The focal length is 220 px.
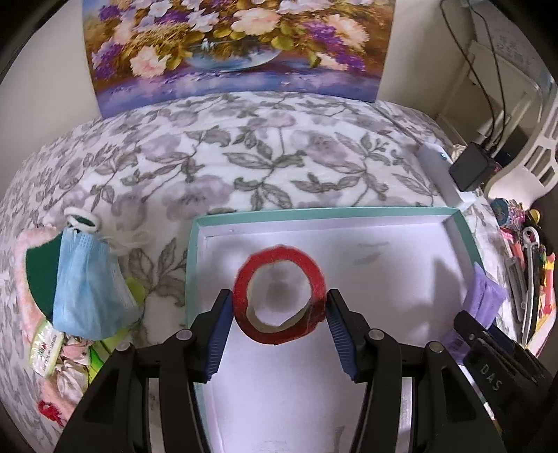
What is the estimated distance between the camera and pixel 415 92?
348mm

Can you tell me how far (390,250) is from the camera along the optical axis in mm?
191

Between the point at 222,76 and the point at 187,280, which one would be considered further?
the point at 222,76

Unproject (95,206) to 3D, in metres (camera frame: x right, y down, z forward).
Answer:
(-0.233, -0.042, 0.198)

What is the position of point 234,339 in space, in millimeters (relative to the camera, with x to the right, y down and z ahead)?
(-33, 77, 149)

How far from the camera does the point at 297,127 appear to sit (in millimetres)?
268

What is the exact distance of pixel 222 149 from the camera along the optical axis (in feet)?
0.790

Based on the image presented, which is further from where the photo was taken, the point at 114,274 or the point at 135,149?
the point at 135,149

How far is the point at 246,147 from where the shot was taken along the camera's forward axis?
0.245 m

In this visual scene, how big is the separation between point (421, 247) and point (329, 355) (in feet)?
0.489

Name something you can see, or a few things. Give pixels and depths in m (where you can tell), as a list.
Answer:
- bedspread [244,167]: 0.230 m
- red tape roll [280,294]: 0.167 m
- white tray [349,223]: 0.193 m
- face mask [87,286]

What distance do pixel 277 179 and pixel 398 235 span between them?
0.470ft

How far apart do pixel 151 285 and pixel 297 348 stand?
0.445 ft

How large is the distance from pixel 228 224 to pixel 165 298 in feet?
0.278

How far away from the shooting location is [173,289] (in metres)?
0.165

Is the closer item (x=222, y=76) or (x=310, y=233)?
(x=310, y=233)

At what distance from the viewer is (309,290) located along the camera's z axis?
17.0 cm

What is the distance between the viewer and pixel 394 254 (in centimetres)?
18.9
